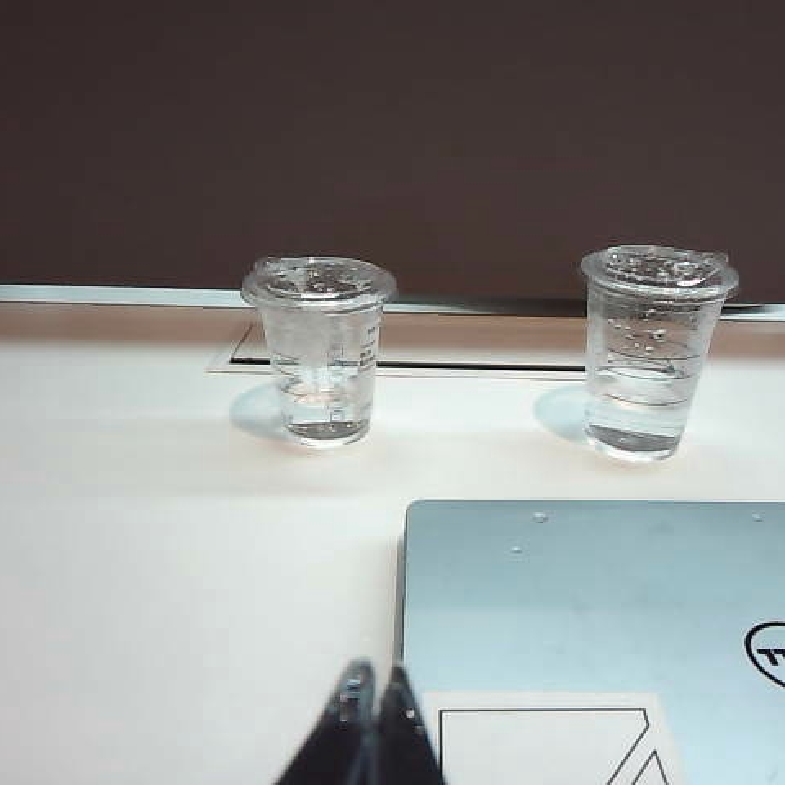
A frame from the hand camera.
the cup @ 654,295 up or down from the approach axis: down
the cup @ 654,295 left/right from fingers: right 12.4 centimeters
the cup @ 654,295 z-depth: 43.3 centimeters
